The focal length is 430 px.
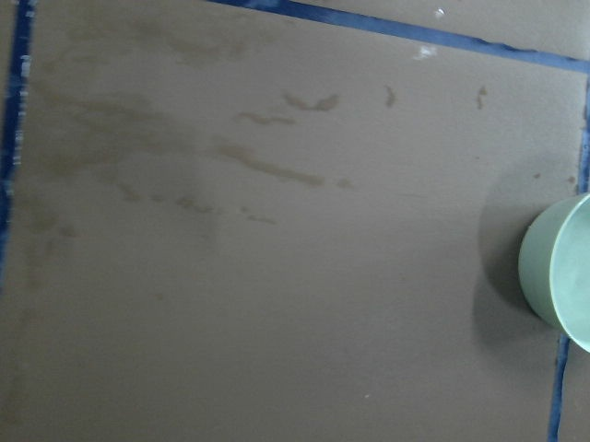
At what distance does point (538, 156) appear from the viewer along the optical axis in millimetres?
319

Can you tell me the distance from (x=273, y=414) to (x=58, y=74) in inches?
9.89

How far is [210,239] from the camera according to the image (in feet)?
0.895

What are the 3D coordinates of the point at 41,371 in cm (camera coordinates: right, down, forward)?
(-15.2, 8.9, 25.5)

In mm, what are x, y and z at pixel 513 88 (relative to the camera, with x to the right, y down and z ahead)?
(159, -98, 312)

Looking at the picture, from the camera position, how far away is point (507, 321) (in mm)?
318

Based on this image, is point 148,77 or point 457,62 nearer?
point 148,77

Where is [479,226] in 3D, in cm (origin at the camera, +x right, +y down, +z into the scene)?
(13.4, 0.3, 31.1)

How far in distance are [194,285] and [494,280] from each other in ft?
0.703

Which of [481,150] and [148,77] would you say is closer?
[148,77]

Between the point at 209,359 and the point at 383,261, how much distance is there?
132mm

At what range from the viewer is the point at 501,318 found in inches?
12.48

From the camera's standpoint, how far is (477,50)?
0.306 m

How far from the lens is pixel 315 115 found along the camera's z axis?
284 mm

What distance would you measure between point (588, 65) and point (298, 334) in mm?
298

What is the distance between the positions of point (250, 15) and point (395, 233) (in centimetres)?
17.2

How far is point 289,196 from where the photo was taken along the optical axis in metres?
0.282

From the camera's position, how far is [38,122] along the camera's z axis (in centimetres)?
25.0

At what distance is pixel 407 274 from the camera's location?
11.85 inches

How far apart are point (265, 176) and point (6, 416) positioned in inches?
8.35

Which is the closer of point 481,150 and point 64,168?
point 64,168
